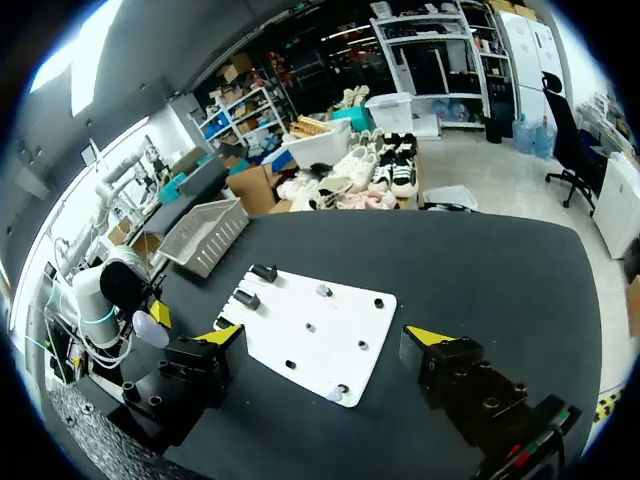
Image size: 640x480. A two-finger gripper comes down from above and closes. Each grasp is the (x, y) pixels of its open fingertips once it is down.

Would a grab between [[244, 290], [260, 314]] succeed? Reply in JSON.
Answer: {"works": true}

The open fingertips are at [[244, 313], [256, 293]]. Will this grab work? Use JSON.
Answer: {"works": true}

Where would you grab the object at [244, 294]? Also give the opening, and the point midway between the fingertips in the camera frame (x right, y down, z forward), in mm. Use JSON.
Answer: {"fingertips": [[243, 314], [257, 291]], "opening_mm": 50, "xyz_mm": [-131, 92, 350]}

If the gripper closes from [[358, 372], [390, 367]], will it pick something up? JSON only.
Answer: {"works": false, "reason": "misses"}

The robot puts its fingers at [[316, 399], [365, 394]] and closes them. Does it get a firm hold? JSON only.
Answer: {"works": true}

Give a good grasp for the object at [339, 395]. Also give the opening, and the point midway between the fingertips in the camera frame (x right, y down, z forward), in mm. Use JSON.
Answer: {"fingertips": [[324, 393], [355, 392]], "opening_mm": 38, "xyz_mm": [18, 164, 203]}

